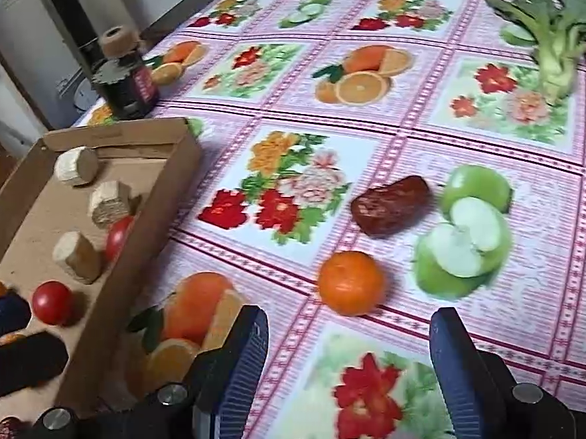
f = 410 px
Any idea how wide the date at (390, 206) is? Measure in inches. Tell me briefly.

I'd say 1.0in.

how far away is the box at (137, 219) from the camera in this shot
Measure in inches. Tell me briefly.

It's 8.8in away.

Give me the range from the camera to the date at (390, 206). Measure in inches. Tell me briefly.

That's 8.2in.

How long is the date at (390, 206) at its longest point? Measure in inches. Tell me briefly.

My estimate is 1.7in.

What width must the gripper clear to close on the orange at (350, 284)? Measure in inches. Tell me briefly.

About 1.3in, judging by the image.

How far into the scene is the orange at (350, 284), counting from the camera? Measure in inches. Tell me briefly.

The orange at (350, 284) sits about 7.2in away.

